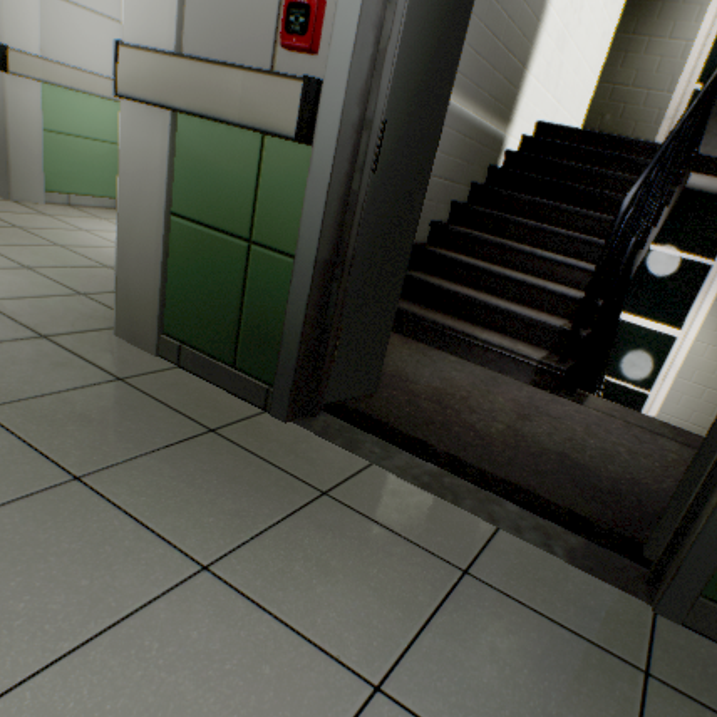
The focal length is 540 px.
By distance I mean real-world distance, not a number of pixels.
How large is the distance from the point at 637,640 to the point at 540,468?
0.92 metres

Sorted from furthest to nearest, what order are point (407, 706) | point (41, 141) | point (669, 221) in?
point (669, 221)
point (41, 141)
point (407, 706)

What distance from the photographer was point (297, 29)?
1.77 meters

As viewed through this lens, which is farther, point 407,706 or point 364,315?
point 364,315

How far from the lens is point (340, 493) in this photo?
1.69 metres

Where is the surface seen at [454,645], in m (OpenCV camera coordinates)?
(0.23, 0.68, 1.18)

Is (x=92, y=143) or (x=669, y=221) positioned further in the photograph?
(x=669, y=221)

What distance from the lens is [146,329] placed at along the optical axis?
2.42m

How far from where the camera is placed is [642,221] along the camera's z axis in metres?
3.93

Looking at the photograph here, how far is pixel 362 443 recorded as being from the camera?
206cm

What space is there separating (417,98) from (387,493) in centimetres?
142

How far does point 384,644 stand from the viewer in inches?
45.0

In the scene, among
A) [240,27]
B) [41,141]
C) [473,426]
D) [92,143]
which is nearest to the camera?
[240,27]

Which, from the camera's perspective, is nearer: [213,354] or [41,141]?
[213,354]

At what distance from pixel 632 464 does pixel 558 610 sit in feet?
4.33

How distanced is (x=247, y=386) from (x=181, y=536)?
0.89 metres

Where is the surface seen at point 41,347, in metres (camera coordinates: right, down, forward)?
(-1.29, -0.03, 2.25)

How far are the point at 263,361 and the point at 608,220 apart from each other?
3323mm

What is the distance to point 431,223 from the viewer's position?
4.41 meters

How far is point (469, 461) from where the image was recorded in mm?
2110

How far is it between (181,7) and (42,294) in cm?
158

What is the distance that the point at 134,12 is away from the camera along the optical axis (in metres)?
2.14

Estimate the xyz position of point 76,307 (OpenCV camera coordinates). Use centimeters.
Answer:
(-142, -23, 279)
